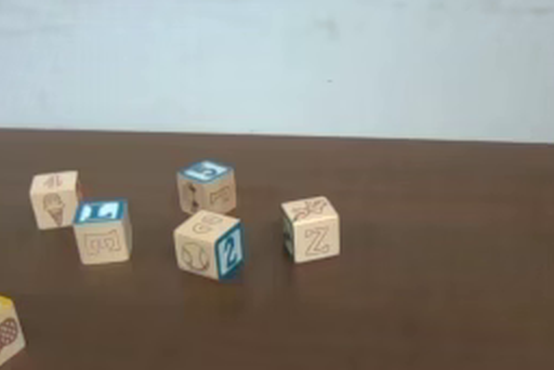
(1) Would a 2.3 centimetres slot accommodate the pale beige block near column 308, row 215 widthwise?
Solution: no
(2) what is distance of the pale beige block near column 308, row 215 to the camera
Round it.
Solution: 44 centimetres
